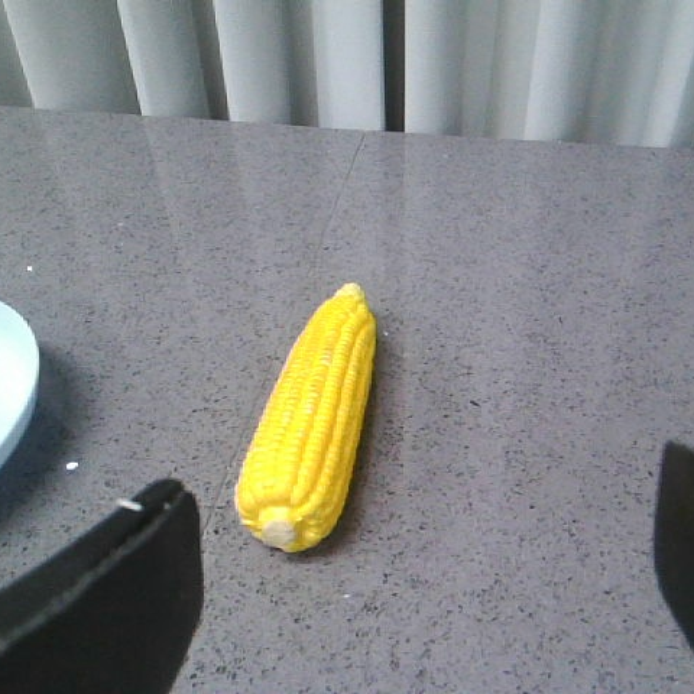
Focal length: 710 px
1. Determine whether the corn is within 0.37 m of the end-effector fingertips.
Yes
